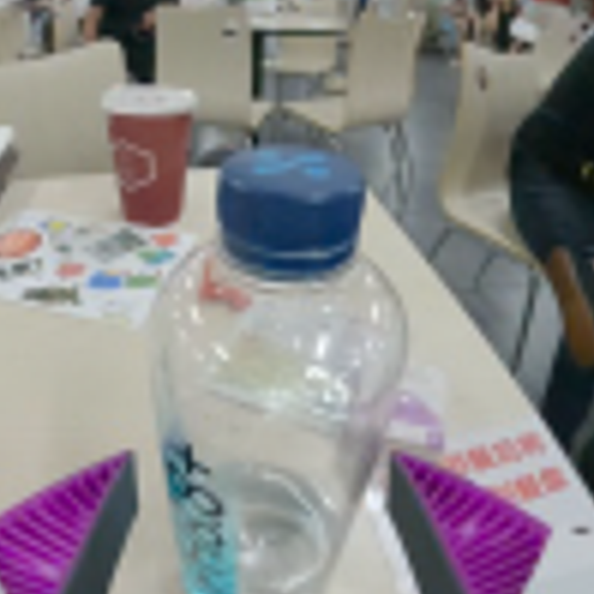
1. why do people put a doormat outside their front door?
so people can wipe dirt off their shoes before coming inside.
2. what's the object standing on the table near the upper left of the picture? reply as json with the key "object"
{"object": "red paper cup with a white lid"}
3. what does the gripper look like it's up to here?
grasping a clear bottle
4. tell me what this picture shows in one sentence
a clear bottle with a dark blue cap stands on a beige table between two purple and grey gripper fingers, with a red paper cup, a colorful printed sheet and some chairs behind it.
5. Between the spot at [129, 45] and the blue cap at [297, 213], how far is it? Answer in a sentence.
They're about 271.7cm apart.
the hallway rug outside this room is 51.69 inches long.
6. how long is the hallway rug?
the hallway rug is 51.69 inches long.
